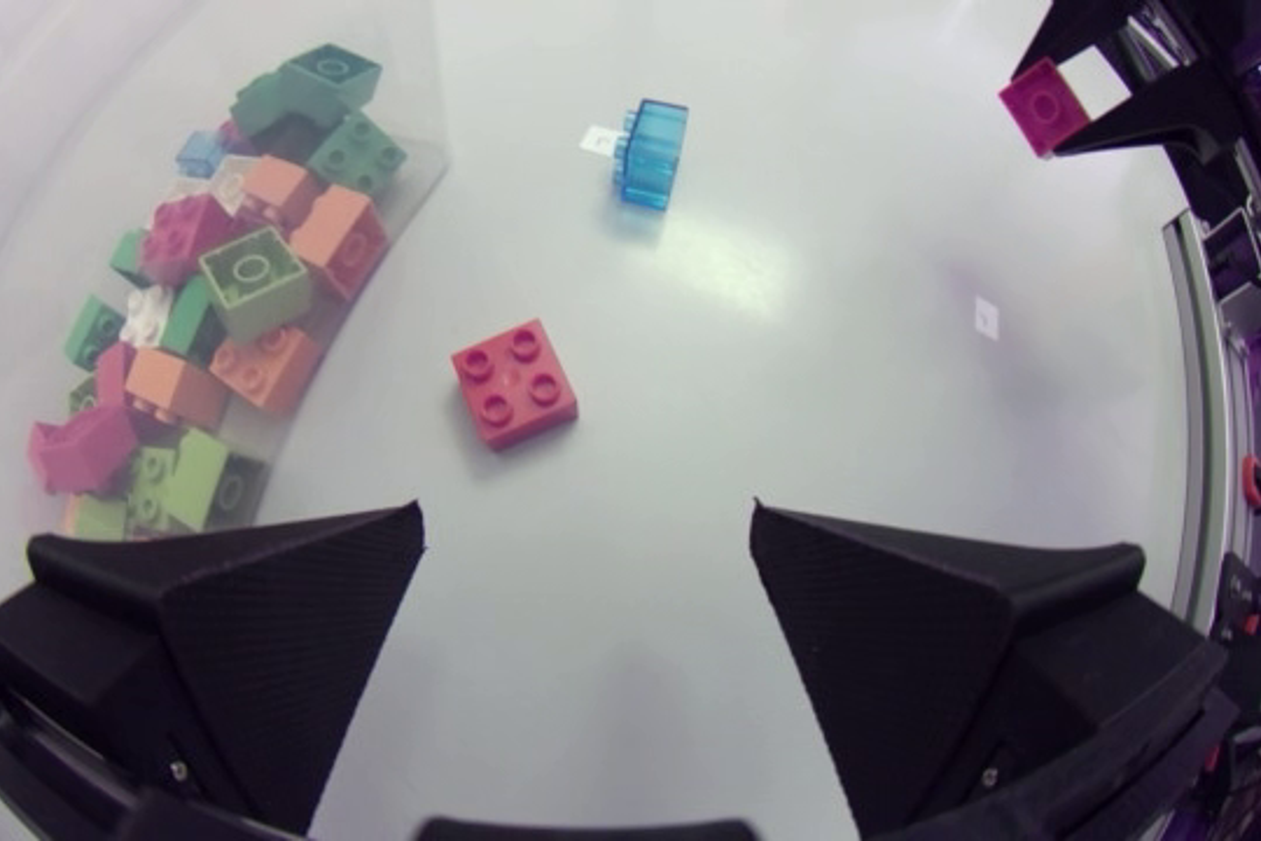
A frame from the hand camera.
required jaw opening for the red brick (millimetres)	32
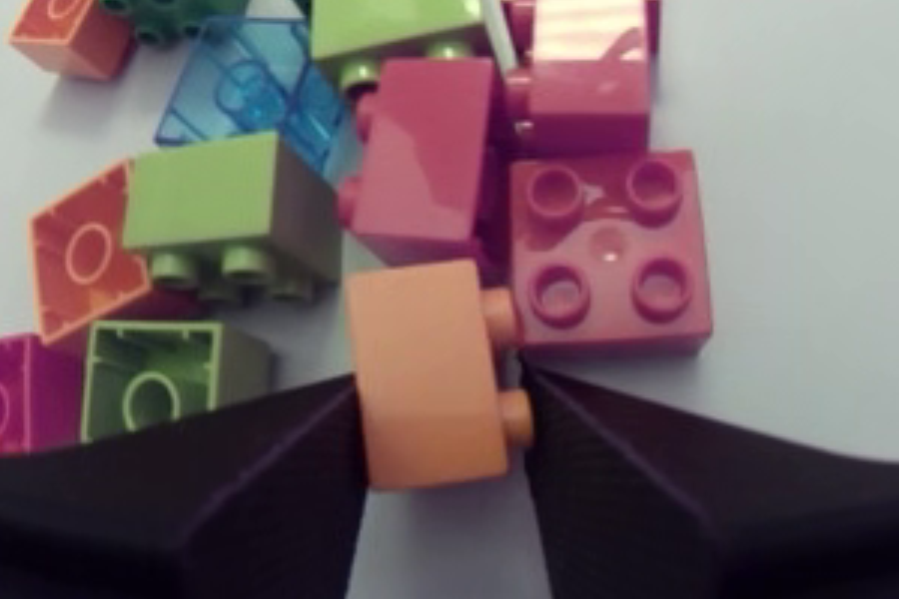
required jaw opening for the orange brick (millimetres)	21
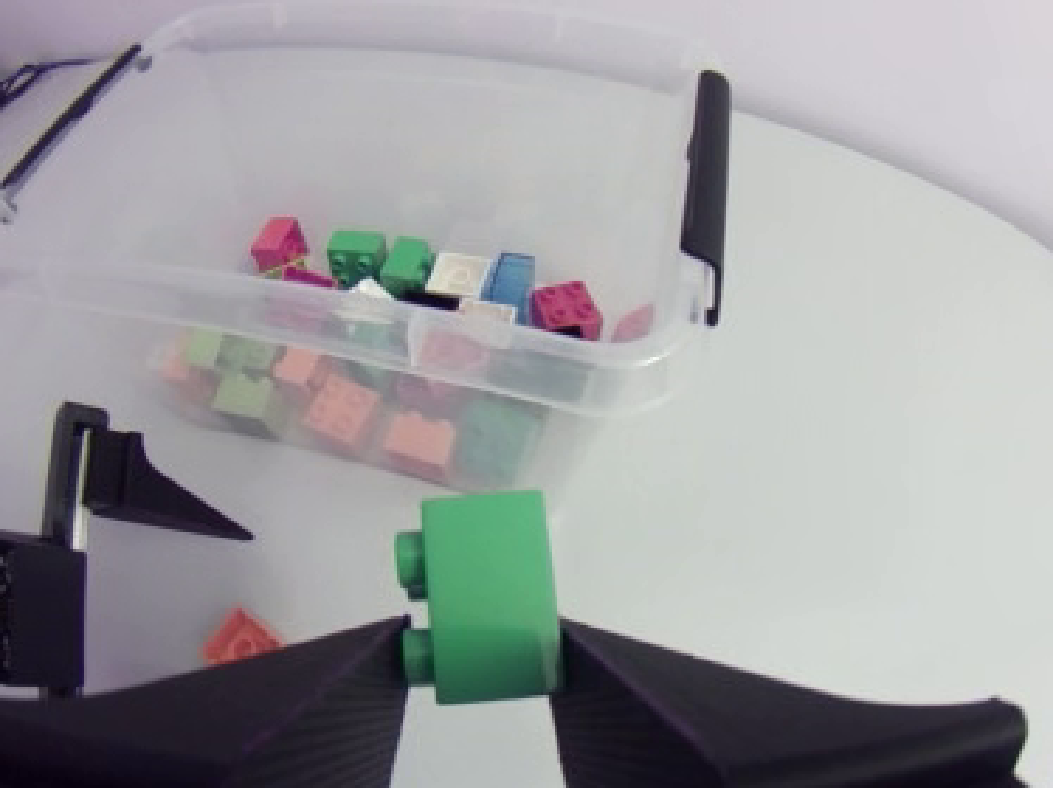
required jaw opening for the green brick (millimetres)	21
